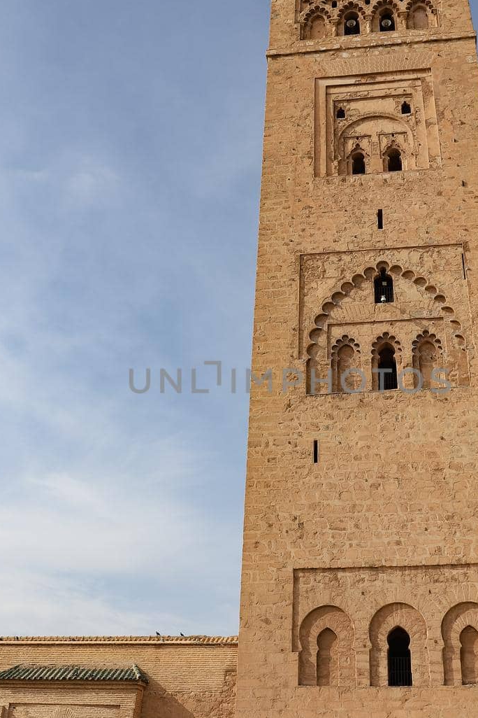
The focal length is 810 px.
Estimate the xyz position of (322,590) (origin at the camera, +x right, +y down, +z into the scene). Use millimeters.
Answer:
(1116, 3087, 10667)

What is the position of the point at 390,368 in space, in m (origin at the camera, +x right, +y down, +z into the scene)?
(2.34, 0.14, 12.38)

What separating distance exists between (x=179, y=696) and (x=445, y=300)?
7.05 metres

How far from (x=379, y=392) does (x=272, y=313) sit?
7.18ft

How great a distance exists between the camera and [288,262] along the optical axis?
13240 millimetres

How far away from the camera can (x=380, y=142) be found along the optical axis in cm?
1460

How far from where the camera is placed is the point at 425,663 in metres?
9.99

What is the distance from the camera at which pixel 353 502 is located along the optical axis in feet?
36.5

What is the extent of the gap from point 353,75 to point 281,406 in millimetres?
7004

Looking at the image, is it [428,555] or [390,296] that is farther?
[390,296]

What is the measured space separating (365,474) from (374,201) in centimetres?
490

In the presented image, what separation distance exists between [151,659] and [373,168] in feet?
29.3

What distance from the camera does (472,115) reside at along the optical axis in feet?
46.5

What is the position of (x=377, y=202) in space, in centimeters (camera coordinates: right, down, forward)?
(234, -264, 1361)

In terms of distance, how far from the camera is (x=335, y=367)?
40.6ft

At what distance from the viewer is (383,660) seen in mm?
10176

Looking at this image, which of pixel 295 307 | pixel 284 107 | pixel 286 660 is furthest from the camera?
pixel 284 107

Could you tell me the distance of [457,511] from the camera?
10760mm

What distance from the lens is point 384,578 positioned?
10.6 meters

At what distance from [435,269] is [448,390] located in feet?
7.11

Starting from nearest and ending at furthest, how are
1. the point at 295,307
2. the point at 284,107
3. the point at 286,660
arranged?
the point at 286,660, the point at 295,307, the point at 284,107

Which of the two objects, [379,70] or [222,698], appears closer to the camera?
[222,698]
